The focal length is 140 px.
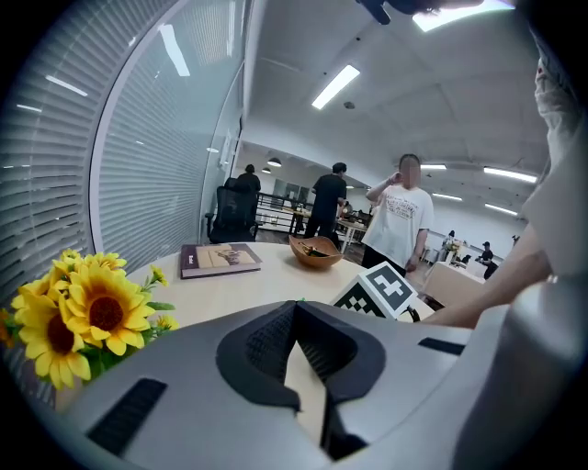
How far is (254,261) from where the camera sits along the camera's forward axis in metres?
0.430

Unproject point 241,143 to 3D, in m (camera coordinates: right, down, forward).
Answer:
(-1.241, -2.162, 2.797)

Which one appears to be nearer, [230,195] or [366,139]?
[230,195]

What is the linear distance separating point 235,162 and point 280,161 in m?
1.578

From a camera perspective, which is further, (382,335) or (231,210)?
(231,210)

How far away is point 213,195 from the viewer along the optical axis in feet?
5.284

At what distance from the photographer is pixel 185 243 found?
909 mm

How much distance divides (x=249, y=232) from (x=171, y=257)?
1.400 metres

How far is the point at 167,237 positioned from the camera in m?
0.630

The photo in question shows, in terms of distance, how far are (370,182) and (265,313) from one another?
492.3cm

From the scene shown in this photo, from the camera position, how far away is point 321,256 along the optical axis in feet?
1.625

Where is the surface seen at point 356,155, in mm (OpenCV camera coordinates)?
(1799, -2327, 3512)

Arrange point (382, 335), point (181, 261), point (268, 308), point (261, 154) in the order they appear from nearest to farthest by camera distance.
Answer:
point (382, 335)
point (268, 308)
point (181, 261)
point (261, 154)

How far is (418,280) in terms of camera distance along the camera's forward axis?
2.602 metres

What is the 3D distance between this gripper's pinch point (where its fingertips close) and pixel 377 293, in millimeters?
82

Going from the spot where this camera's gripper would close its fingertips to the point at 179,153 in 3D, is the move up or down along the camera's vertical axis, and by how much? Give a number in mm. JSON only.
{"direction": "up", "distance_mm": 504}

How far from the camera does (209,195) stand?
1399 mm

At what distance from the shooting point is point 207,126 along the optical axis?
2.599ft

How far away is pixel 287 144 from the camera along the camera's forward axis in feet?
9.903

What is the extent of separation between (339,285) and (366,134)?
462.0cm

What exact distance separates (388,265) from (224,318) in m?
0.190

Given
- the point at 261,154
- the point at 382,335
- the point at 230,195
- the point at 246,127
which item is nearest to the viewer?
the point at 382,335

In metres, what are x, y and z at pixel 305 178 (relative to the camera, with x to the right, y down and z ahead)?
(0.368, -1.838, 4.270)

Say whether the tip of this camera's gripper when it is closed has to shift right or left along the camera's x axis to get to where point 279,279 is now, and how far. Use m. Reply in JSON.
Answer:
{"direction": "left", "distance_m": 0.053}

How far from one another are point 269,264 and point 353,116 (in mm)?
4172

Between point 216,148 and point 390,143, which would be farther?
point 390,143

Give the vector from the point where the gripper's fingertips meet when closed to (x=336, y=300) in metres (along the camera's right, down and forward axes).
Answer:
(0.047, 0.030, 0.054)
